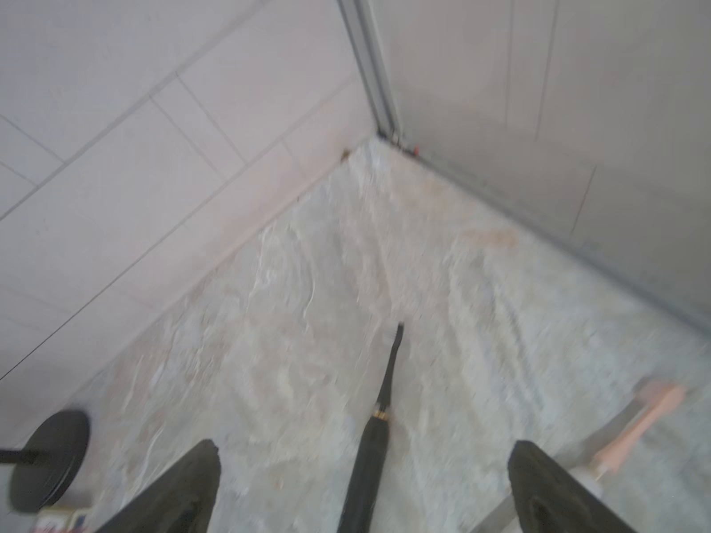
What's the depth of point [298, 376] in this frame in centimetres? Leave out the unit. Answer: 32.1
distance from camera to point [666, 283] in centimetres? Leave out the unit. Answer: 21.4
From this vantage point, how far off is point [598, 369] in centimetres? Leave out the unit. Answer: 22.5
what is distance between point [598, 369] and point [213, 378]
In centimetres, please. Leave out the unit. Answer: 39.6
